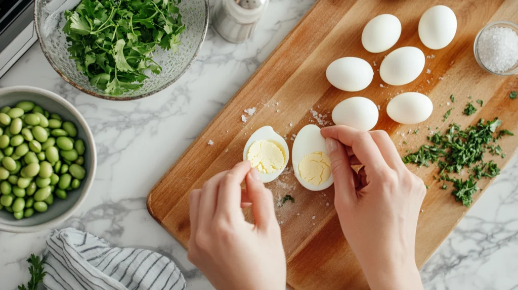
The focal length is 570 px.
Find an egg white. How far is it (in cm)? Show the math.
Location: (306, 148)
Opposite edges: (306, 125), (313, 191)
Size in pixels = √((313 − 306)² + (191 − 125)²) = 66 px
True size ≈ 6.3 cm
Depth = focal length × true size / size in pixels = 570 × 6.3 / 66 = 54.4 cm
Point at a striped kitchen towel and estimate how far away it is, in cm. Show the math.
Location: (105, 266)
Opposite edges: (45, 254), (182, 277)
Size in pixels = √((182 − 45)² + (277 − 254)²) = 139 px
True size ≈ 13.1 cm
Depth = focal length × true size / size in pixels = 570 × 13.1 / 139 = 53.7 cm
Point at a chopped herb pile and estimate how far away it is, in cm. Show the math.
Location: (462, 155)
Opposite edges: (405, 162), (513, 134)
Size in pixels = √((513 − 405)² + (162 − 134)²) = 112 px
True size ≈ 11.0 cm
Depth = focal length × true size / size in pixels = 570 × 11.0 / 112 = 56.0 cm
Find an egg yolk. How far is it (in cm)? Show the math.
Location: (265, 156)
Opposite edges: (249, 148), (283, 164)
Size in pixels = √((283 − 249)² + (164 − 148)²) = 38 px
True size ≈ 3.6 cm
Depth = focal length × true size / size in pixels = 570 × 3.6 / 38 = 54.0 cm
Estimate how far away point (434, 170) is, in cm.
56.2
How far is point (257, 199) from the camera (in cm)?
46.1
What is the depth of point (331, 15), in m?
0.557
